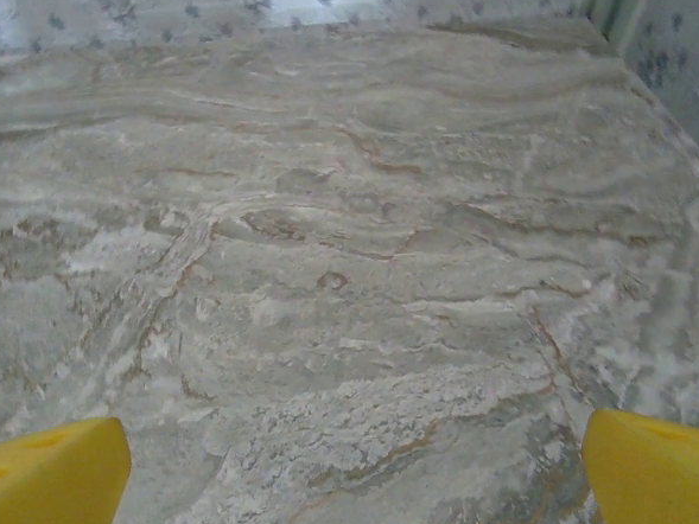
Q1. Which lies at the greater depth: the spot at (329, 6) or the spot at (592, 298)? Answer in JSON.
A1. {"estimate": "spot at (329, 6)"}

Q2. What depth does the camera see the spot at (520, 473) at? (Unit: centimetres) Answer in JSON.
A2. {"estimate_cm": 17}

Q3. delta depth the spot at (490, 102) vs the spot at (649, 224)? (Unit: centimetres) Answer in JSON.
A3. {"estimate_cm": 8}

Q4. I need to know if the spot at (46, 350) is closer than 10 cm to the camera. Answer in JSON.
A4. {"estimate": false}

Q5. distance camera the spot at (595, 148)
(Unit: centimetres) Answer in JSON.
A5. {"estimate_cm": 29}

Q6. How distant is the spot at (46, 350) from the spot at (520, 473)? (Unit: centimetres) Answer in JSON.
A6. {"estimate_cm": 21}

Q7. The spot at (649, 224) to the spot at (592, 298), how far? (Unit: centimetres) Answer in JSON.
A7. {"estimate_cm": 6}

